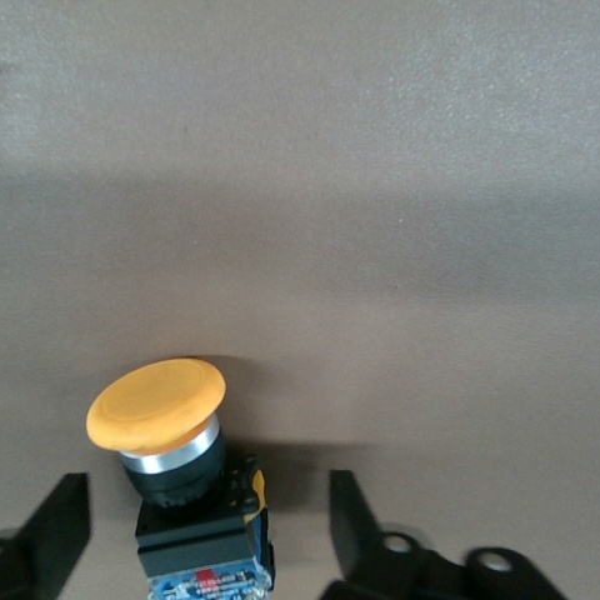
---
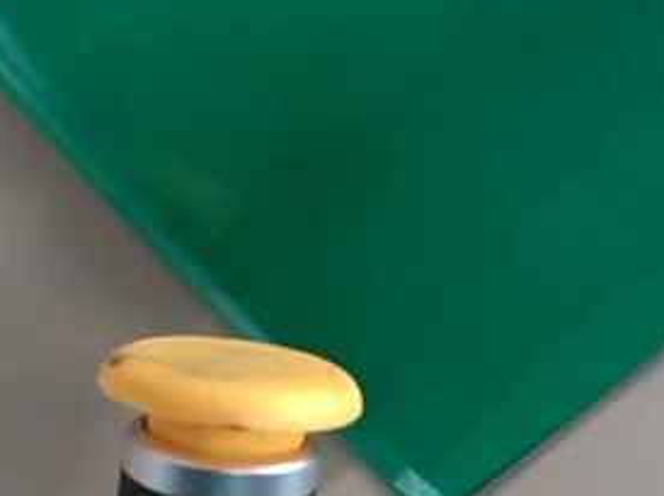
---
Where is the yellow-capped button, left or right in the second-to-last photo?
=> Left.
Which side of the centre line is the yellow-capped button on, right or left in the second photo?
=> Left.
